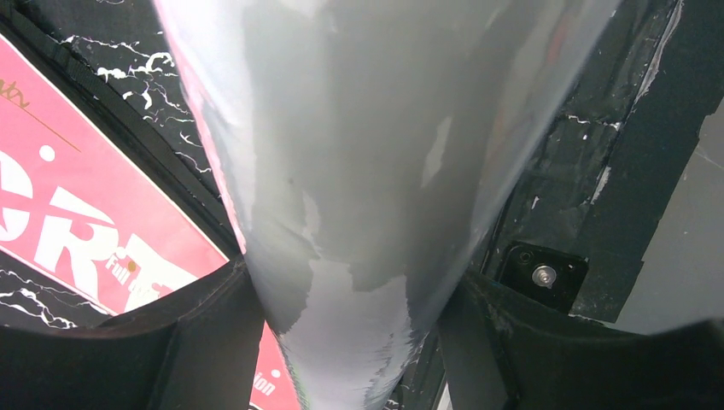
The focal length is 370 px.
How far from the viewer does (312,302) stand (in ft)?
0.272

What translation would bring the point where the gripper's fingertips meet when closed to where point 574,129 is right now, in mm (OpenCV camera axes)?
(178, -82, 146)

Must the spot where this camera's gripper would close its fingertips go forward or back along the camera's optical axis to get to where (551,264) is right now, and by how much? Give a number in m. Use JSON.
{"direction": "forward", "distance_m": 0.178}

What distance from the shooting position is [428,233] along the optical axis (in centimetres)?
6.4

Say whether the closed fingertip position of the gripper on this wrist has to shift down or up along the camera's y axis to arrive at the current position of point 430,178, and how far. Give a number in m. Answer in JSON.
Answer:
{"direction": "up", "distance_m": 0.022}

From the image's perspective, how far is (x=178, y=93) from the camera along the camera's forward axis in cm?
33.3

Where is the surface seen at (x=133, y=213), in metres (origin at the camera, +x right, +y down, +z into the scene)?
(-0.220, 0.004, 0.365)

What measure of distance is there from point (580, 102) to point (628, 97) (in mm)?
33

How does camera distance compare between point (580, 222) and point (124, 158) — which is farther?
point (124, 158)

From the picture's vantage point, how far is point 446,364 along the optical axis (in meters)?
0.121

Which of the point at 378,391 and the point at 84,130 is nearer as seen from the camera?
the point at 378,391

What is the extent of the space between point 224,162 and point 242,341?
0.068 meters

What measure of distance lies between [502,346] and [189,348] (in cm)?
6.4

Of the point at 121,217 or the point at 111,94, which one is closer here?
the point at 111,94

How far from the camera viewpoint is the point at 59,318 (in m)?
0.441

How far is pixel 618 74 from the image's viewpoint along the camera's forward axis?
0.278 meters

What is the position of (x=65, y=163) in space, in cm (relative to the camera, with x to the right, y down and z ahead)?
(-28.5, -4.5, 36.1)

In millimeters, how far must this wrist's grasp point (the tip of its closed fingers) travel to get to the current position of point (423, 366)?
286

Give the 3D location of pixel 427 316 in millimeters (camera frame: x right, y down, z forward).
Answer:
(19, 29, 98)

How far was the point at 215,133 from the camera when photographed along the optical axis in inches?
2.33

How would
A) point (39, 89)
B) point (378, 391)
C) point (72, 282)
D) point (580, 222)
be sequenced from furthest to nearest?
point (72, 282), point (39, 89), point (580, 222), point (378, 391)

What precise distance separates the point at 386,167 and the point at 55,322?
1.823 ft

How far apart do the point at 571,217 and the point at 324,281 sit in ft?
1.009

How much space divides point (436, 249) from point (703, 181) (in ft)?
1.122

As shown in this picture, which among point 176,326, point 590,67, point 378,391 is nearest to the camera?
point 176,326

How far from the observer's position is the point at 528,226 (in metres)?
0.325

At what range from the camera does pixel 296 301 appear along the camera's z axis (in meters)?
0.086
